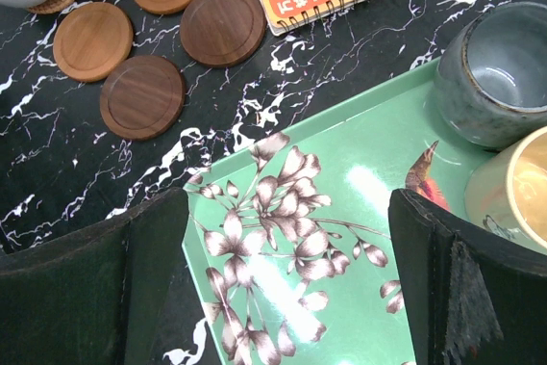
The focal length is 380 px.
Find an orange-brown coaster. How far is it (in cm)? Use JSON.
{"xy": [92, 41], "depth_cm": 39.5}
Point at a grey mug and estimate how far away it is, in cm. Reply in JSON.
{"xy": [513, 73], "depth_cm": 31.5}
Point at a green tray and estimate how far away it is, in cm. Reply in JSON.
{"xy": [310, 307], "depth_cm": 31.3}
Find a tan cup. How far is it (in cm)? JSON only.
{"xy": [543, 195], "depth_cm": 29.8}
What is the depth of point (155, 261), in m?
0.11
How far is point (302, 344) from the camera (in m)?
0.31
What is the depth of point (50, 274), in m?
0.07
